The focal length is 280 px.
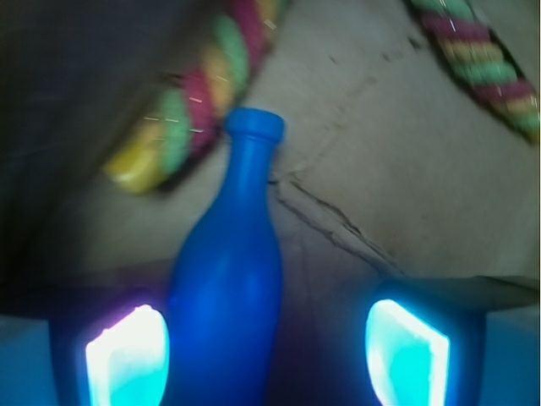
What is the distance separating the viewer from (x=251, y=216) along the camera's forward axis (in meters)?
0.09

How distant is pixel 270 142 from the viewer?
9.7 centimetres

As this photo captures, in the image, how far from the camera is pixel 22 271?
113 mm

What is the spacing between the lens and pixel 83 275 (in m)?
0.11

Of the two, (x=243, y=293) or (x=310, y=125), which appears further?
(x=310, y=125)

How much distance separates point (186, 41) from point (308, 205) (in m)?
0.08

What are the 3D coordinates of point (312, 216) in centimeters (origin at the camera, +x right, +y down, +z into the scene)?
(2.3, 0.4, 11.6)

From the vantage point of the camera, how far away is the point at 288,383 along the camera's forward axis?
0.387 ft

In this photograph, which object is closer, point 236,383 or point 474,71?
point 236,383

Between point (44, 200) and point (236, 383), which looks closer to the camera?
point (236, 383)

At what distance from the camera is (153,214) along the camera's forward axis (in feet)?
0.37

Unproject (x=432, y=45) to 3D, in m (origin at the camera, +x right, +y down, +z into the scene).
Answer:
(0.077, -0.071, 0.115)

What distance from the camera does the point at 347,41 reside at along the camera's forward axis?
11.5 cm

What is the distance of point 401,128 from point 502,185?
0.181 ft

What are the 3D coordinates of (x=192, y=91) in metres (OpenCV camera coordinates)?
(-0.023, -0.040, 0.097)

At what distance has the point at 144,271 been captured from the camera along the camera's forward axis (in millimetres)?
112

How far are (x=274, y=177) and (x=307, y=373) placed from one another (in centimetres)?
8.6

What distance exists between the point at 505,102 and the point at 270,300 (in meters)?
0.13

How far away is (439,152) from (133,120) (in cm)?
12.8

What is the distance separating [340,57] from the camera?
11.6 cm

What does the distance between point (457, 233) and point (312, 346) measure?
81 mm
